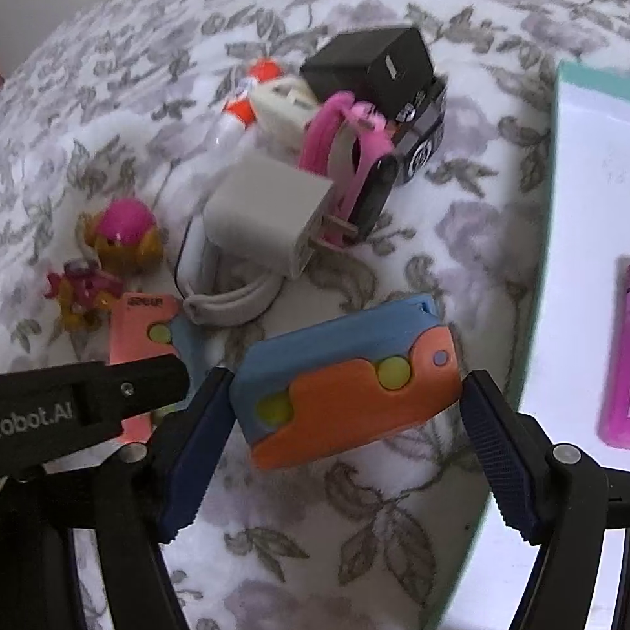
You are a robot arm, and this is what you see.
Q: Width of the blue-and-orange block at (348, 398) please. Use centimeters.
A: 3.8 centimeters.
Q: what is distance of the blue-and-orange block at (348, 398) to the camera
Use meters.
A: 0.105 meters.
